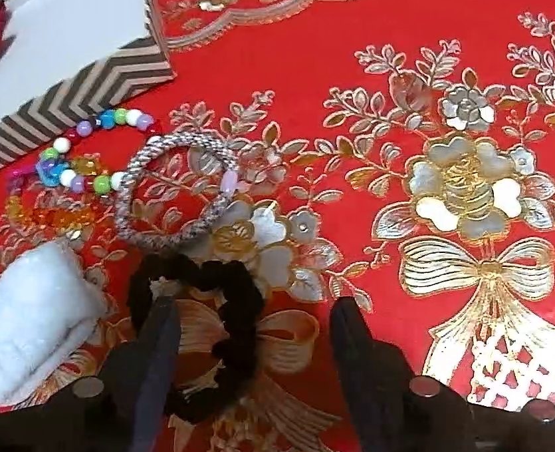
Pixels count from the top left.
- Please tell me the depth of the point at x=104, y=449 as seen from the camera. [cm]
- The point at x=104, y=449 sits about 6.2 cm away.
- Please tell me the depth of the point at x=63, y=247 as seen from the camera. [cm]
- The point at x=63, y=247 sits about 16.7 cm away.
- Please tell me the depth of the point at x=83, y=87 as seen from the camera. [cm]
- The point at x=83, y=87 sits about 19.6 cm away.
